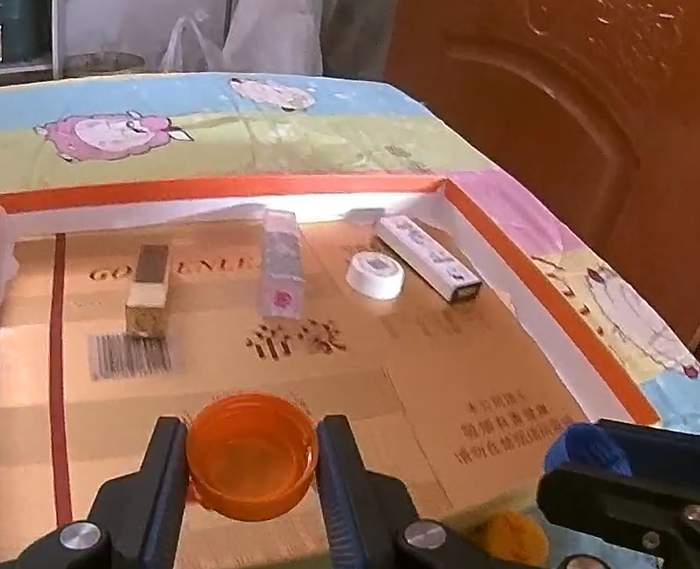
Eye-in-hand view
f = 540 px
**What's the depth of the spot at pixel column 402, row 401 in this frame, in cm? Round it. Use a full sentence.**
The distance from the camera to the spot at pixel column 402, row 401 is 24 cm.

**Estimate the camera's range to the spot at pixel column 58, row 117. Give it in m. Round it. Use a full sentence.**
Looking through the camera, the spot at pixel column 58, row 117 is about 0.43 m away.

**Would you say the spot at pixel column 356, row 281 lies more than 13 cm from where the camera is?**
yes

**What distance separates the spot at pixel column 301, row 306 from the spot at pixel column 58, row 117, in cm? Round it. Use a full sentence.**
The Euclidean distance from the spot at pixel column 301, row 306 to the spot at pixel column 58, row 117 measures 33 cm.

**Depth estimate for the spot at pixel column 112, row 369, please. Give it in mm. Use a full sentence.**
The z-distance from the camera to the spot at pixel column 112, row 369 is 214 mm.

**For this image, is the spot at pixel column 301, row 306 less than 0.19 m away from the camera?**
no

